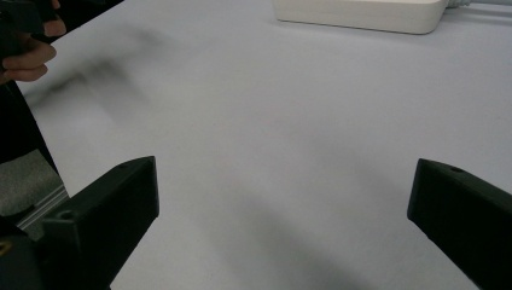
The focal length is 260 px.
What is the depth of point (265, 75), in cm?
25.1
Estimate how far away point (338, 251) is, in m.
0.145
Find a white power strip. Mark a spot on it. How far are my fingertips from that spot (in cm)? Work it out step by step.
Where the fingertips would meet: at (276, 160), depth: about 11.2 cm
White power strip: at (407, 16), depth: about 22.5 cm
Forward = object depth - fingertip depth = 22.5 - 11.2 = 11.3 cm
Right of the fingertips: about 12.2 cm
Down from the fingertips: about -11.7 cm
Distance = sqrt(forward^2 + right^2 + down^2) = sqrt(11.3^2 + 12.2^2 + (-11.7)^2) = 20.3 cm
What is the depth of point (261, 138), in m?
0.207
